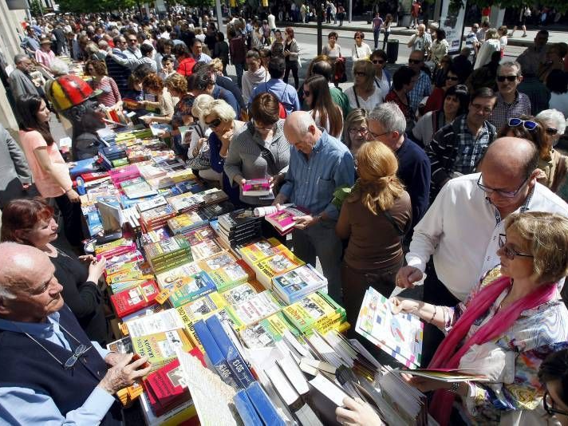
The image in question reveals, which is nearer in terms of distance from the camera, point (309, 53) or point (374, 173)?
point (374, 173)

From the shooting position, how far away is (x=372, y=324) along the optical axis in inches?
65.8

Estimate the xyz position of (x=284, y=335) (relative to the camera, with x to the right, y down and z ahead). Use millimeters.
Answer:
(4, 669, 1878)

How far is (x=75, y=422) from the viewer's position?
153cm

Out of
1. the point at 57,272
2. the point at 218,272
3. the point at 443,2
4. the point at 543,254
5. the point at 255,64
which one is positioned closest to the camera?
the point at 543,254

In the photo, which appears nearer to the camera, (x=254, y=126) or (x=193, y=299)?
(x=193, y=299)

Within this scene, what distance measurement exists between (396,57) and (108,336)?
14.0m

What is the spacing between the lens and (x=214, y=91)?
193 inches

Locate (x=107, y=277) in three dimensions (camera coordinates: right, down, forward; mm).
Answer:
(-1350, 492, 2684)

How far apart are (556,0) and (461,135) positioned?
193 inches

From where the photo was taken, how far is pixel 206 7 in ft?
113

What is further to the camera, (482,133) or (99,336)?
(482,133)

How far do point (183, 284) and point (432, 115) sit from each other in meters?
3.36

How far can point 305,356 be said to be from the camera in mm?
1718

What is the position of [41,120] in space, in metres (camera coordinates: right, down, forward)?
(-2.52, -0.96, 3.67)

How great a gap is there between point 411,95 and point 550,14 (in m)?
28.1

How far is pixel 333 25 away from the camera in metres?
28.7

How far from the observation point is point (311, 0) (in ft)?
104

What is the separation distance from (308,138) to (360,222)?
839mm

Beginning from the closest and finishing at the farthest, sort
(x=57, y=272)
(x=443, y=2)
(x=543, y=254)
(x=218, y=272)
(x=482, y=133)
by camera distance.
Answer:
(x=543, y=254) < (x=57, y=272) < (x=218, y=272) < (x=482, y=133) < (x=443, y=2)

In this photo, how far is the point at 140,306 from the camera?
7.69ft

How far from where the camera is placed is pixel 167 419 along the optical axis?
1.69 m

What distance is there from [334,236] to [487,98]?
184cm
